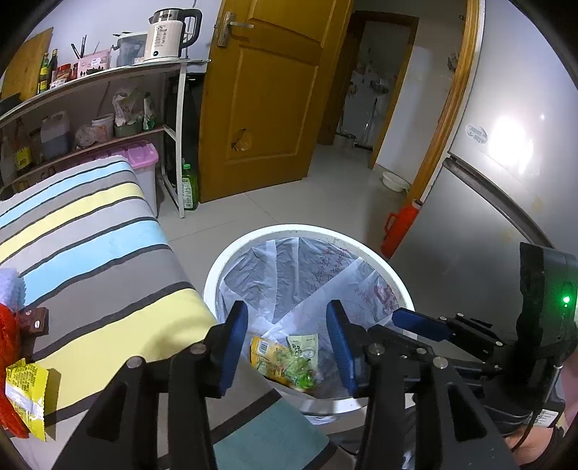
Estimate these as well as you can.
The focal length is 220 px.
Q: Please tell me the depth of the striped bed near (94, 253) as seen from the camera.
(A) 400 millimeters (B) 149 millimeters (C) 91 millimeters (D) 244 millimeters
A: B
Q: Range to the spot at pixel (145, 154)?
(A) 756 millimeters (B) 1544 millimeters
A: A
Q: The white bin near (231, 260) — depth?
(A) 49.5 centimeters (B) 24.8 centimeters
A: B
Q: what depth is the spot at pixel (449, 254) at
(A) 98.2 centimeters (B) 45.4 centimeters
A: B
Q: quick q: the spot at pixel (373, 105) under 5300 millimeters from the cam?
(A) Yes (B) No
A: A
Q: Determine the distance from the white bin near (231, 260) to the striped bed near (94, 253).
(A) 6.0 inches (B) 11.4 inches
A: A
